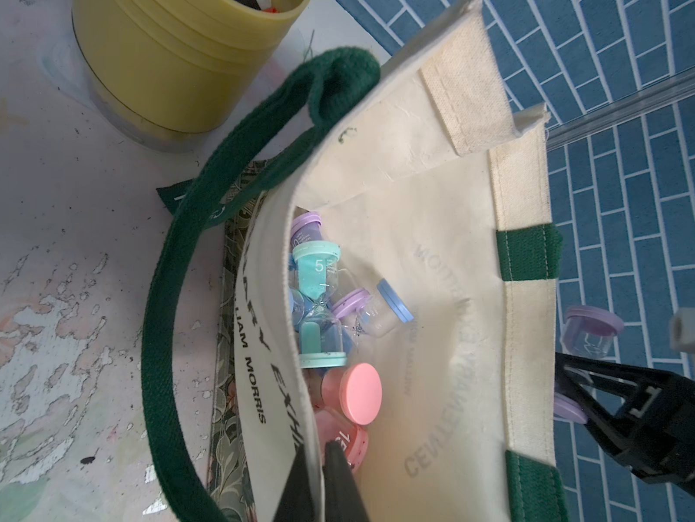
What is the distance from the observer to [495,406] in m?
0.234

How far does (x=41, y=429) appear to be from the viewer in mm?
173

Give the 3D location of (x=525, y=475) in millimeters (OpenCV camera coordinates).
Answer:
(124, 142, 212)

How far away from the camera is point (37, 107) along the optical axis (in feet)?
0.640

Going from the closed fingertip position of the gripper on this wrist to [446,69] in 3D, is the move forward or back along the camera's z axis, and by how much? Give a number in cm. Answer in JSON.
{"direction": "forward", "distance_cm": 5.1}

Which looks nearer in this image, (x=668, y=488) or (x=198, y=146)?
(x=198, y=146)

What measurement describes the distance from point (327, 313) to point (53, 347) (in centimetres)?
20.2

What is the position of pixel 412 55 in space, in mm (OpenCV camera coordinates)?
(22, -67, 107)

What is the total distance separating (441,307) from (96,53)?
12.33 inches

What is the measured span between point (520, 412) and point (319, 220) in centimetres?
22.3

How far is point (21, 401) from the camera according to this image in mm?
169

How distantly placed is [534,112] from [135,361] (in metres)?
0.311

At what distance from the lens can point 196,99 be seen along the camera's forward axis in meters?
0.209

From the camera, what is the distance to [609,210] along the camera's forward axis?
679 mm

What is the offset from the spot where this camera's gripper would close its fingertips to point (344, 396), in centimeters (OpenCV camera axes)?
(0.5, 4.5, 13.2)

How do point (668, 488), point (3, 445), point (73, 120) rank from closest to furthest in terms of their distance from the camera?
1. point (3, 445)
2. point (73, 120)
3. point (668, 488)

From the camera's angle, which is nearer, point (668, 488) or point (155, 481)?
point (155, 481)

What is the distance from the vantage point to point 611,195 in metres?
0.682

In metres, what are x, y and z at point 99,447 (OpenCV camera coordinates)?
(-0.180, 0.126, 0.191)

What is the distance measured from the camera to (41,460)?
171mm

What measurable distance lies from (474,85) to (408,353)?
0.684 ft

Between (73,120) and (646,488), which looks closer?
(73,120)

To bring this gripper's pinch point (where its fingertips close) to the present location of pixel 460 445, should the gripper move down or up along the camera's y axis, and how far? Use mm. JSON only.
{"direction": "down", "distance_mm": 81}

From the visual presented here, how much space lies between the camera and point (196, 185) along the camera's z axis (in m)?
0.106

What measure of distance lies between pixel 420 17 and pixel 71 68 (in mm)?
515

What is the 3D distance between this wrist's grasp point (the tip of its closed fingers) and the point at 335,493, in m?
0.026

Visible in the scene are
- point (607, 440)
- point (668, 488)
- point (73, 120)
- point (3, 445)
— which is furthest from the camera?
point (668, 488)
